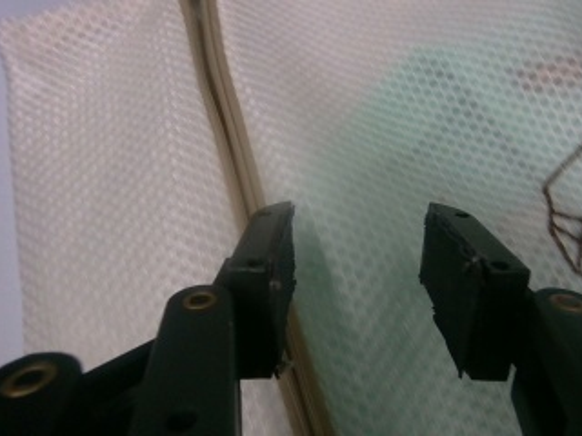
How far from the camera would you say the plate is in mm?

No plate in view, so I can't say.

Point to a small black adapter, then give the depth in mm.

This image doesn't seem to have a small black adapter in it.

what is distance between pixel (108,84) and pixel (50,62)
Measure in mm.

28 millimeters

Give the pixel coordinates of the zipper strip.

(228,118)

